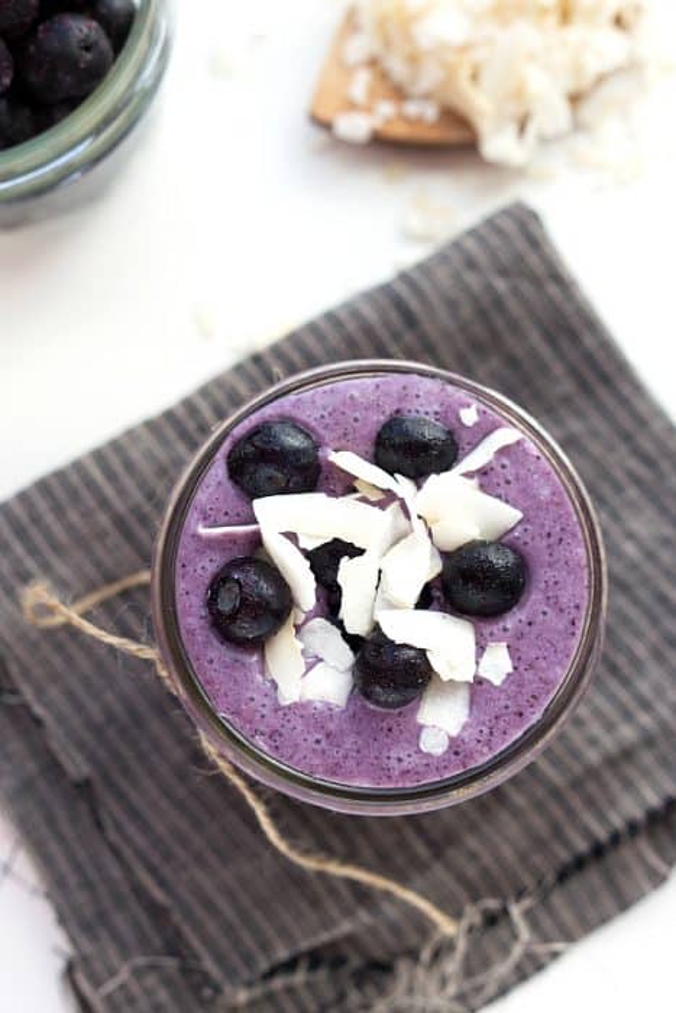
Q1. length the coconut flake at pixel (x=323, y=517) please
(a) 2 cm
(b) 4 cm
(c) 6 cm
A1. a

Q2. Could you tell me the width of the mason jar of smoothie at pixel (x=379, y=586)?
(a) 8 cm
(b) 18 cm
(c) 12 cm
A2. a

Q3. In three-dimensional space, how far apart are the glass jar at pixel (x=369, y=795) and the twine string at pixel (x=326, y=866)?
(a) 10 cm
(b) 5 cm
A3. b

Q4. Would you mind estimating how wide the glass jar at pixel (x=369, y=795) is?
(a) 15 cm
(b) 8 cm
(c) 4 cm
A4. b

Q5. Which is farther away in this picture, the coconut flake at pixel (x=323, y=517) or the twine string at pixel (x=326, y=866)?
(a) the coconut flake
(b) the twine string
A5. b

